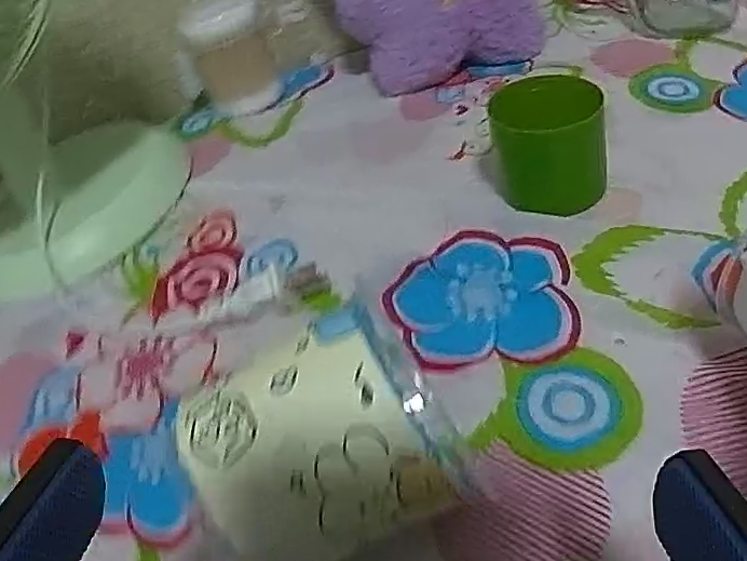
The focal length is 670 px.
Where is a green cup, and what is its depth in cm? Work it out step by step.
Location: (569, 165)
Endpoints: (494, 146), (604, 144)
Apparent size = √((604 - 494)² + (146 - 144)²) = 110 px
Actual size ≈ 4.8 cm
Depth = focal length · actual size / apparent size = 670 · 4.8 / 110 = 29.2 cm
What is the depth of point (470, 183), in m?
0.326
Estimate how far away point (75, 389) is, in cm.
28.1
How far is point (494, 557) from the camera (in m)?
0.180
